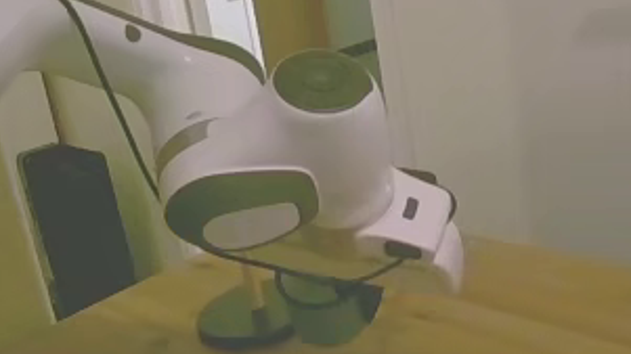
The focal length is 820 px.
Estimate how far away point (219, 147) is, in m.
0.58
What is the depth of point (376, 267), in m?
0.73
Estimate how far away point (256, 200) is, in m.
0.58
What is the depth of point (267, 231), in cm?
60.3
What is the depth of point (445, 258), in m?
0.70
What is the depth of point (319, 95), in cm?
57.6
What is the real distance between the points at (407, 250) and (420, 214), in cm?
3.2
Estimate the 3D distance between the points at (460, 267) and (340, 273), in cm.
11.3
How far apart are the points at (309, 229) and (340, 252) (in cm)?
3.3
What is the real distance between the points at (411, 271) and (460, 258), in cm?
4.4
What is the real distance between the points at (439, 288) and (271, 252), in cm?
15.7
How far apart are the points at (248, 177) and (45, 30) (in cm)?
16.2
